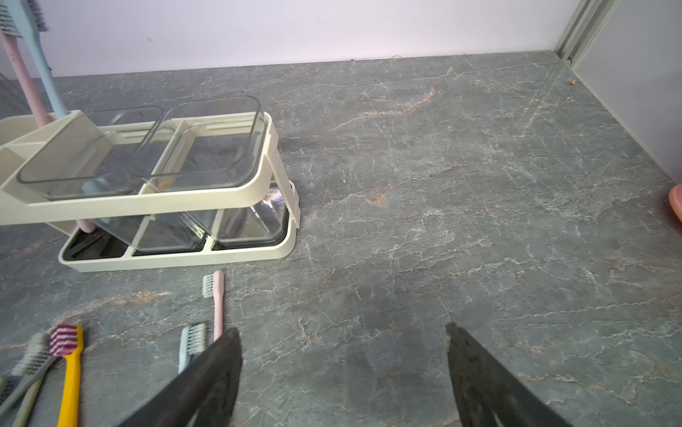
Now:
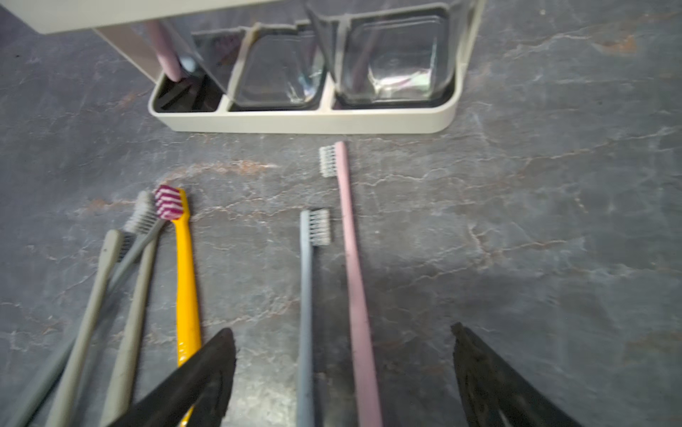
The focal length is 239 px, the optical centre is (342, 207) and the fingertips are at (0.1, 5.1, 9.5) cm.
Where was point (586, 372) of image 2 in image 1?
[357, 405]
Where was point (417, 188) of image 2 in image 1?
[269, 297]
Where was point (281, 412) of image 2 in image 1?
out of view
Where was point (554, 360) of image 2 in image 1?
[341, 402]
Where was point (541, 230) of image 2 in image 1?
[338, 314]
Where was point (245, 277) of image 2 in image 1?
[129, 395]
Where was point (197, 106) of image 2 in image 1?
[106, 252]
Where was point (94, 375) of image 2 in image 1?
out of view
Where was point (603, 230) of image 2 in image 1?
[368, 309]
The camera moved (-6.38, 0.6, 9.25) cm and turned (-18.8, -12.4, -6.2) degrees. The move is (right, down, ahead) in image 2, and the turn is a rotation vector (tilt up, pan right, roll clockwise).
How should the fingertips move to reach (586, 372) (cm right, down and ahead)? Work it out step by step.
In image 1: (357, 405)
Lens distortion: small
With the camera's turn undone = (357, 405) rotated by (18.8, 12.4, 6.2) degrees = (389, 304)
Disparity in x = 389 − 586 = -197 px
Pixels from centre = 389 − 342 = 47 px
Depth = (focal length × move right − pixels from centre × move ahead) / disparity = (239 × (-6.38) − 47 × 9.25) / (-197) = (-1524.82 − 434.75) / (-197) = -1959.57 / (-197) = 9.9 cm
Right of the camera ≈ 10.1 cm
Down from the camera ≈ 6.4 cm
From the fingertips = (right, down, depth) − fingertips = (10.1, 6.4, 9.9) − (0.1, 5.1, 9.5) = (10.0, 1.3, 0.4) cm
Would the fingertips close on that exact spot? no
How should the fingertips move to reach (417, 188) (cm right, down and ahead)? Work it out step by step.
In image 1: (269, 297)
Lens distortion: small
With the camera's turn undone = (269, 297) rotated by (18.8, 12.4, 6.2) degrees = (321, 208)
Disparity in x = 321 − 417 = -96 px
Pixels from centre = 321 − 342 = -21 px
Depth = (focal length × move right − pixels from centre × move ahead) / disparity = (239 × (-6.38) − (-21) × 9.25) / (-96) = (-1524.82 − (-194.25)) / (-96) = -1330.57 / (-96) = 13.9 cm
Right of the camera = (x − centre x) × depth / focal length = (417 − 342) × 13.9 / 239 = 4.4 cm
Down from the camera = (y − centre y) × depth / focal length = (188 − 207) × 13.9 / 239 = -1.1 cm
From the fingertips = (right, down, depth) − fingertips = (4.4, -1.1, 13.9) − (0.1, 5.1, 9.5) = (4.3, -6.2, 4.4) cm
Would the fingertips close on that exact spot? no
